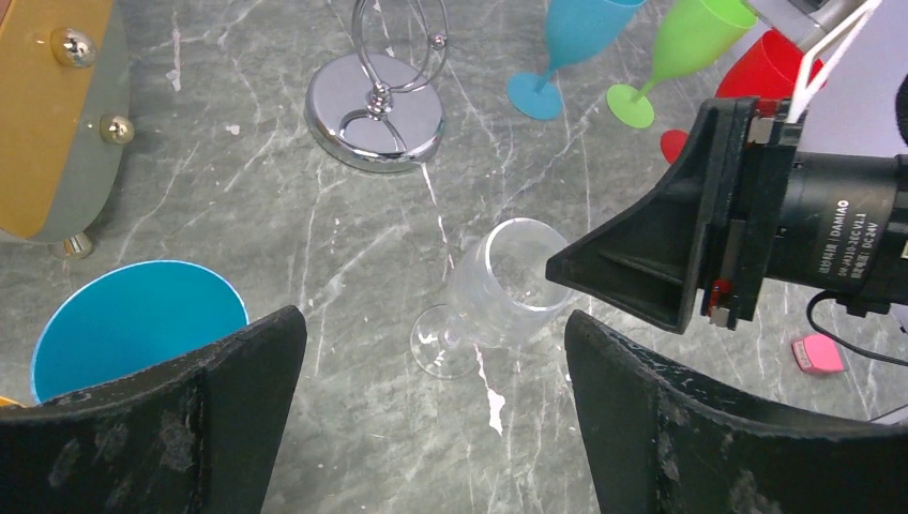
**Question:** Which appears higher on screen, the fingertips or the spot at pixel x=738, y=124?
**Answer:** The spot at pixel x=738, y=124

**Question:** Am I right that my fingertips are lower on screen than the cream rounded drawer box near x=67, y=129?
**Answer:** Yes

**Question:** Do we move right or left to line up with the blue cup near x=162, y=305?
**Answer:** Left

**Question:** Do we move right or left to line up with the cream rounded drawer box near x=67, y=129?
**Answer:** Left

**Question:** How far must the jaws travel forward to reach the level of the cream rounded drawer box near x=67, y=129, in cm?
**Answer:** 16.5 cm

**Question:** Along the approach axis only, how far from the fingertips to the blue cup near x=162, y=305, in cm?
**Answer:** 4.8 cm

